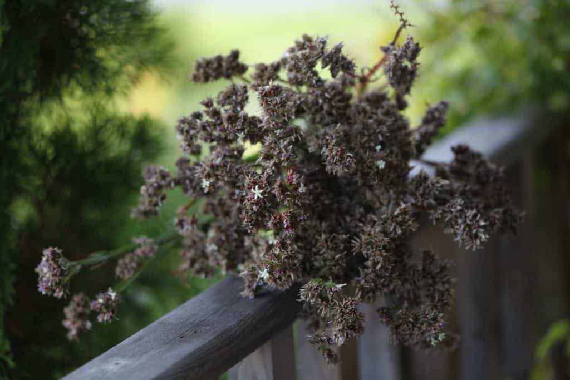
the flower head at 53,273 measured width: 17 mm
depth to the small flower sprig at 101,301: 491 mm
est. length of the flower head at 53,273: 26 mm
